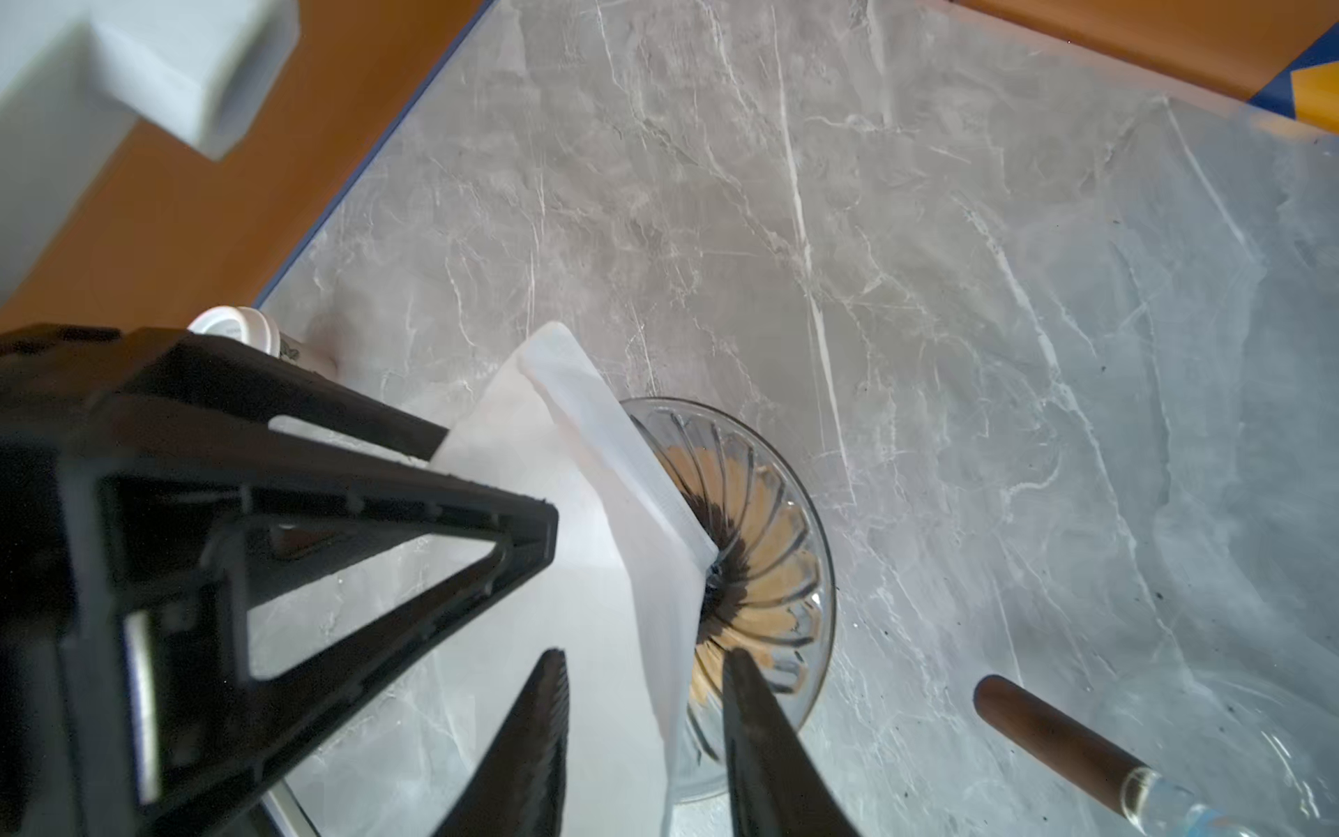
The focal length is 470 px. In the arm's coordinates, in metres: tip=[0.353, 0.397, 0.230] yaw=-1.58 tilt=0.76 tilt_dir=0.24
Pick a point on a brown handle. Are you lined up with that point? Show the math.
Brown handle: at (1039, 727)
Going straight down, the gripper lands at: (705, 607)
Error right in the image ~ 0.134 m
Error up in the image ~ -0.049 m
Image right, in the arm's axes = (cos(yaw), sin(yaw)) = (cos(-1.58), sin(-1.58)) = (-0.009, -1.000)
Image up, in the arm's axes = (-sin(yaw), cos(yaw)) = (1.000, -0.009)
Move = error right * image right + error up * image up = 0.134 * (-0.009, -1.000) + (-0.049) * (1.000, -0.009) = (-0.050, -0.134) m
Goal = tip + move = (0.353, 0.397) + (-0.050, -0.134) = (0.303, 0.263) m
Length of the move = sqrt((-0.050)**2 + (-0.134)**2) = 0.143 m
Lined up (within 0.02 m)? 0.143 >= 0.02, so no
